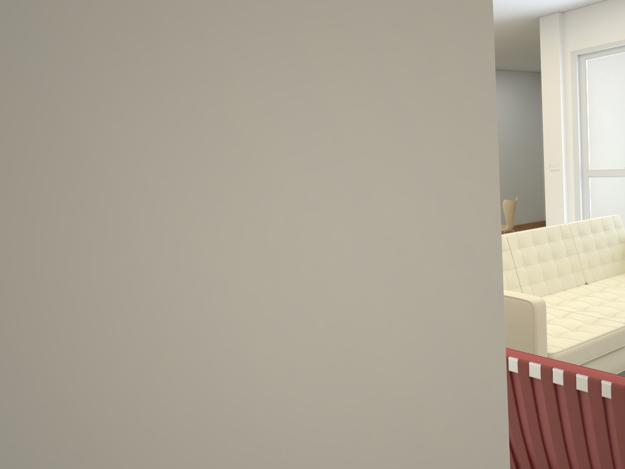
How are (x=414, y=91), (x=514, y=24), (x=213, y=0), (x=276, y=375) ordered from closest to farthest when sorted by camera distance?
(x=213, y=0) < (x=276, y=375) < (x=414, y=91) < (x=514, y=24)

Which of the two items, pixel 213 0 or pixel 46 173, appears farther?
pixel 213 0

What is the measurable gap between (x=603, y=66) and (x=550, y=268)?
11.2ft

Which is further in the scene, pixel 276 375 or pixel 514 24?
pixel 514 24

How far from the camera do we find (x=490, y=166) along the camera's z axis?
538 millimetres

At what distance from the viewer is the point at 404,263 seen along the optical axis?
19.1 inches

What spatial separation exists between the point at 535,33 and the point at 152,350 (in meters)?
8.50

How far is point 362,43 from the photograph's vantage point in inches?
17.4

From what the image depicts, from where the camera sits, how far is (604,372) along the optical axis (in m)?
1.74

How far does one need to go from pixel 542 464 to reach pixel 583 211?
216 inches

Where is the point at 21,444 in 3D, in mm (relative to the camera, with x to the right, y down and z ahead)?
(-168, 121, 327)

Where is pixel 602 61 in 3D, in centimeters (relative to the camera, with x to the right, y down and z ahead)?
(336, -200, 636)

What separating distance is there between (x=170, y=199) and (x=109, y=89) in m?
0.08

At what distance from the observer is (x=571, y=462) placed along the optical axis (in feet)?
6.30

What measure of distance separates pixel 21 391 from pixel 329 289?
0.22 m

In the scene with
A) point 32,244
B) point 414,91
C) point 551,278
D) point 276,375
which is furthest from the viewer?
point 551,278

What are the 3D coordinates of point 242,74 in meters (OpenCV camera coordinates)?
(-0.05, -0.11, 0.39)

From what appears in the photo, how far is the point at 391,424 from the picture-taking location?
487mm

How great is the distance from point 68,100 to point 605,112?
7176 millimetres

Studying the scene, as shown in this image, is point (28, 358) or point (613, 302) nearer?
point (28, 358)

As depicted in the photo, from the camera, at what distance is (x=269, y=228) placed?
1.34ft

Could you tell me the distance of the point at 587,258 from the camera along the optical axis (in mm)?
4525

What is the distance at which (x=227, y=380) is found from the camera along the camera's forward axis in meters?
0.40
